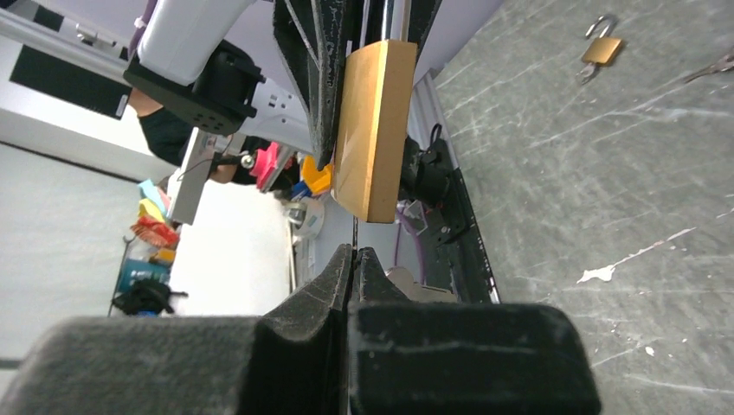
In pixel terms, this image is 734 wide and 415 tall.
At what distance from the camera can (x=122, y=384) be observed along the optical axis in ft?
0.100

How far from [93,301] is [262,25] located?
2.641 meters

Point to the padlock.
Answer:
[374,130]

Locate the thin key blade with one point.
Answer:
(356,232)

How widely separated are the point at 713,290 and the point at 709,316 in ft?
0.072

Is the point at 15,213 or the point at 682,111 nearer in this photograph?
the point at 682,111

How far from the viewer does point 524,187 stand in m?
0.506

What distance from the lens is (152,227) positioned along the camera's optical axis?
2696mm

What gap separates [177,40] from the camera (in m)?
0.329

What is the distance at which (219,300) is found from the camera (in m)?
2.561

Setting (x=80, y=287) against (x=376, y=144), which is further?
(x=80, y=287)

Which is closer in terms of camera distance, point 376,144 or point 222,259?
point 376,144

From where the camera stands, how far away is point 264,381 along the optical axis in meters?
0.038

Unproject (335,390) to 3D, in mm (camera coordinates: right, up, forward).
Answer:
(-7, -32, 65)

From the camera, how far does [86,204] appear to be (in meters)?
2.839

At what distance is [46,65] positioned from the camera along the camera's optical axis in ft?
2.570

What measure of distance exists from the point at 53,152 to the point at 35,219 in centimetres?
62.1

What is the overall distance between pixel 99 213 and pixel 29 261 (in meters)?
0.530

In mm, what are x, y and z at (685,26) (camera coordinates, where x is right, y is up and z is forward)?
(331, 191, 395)
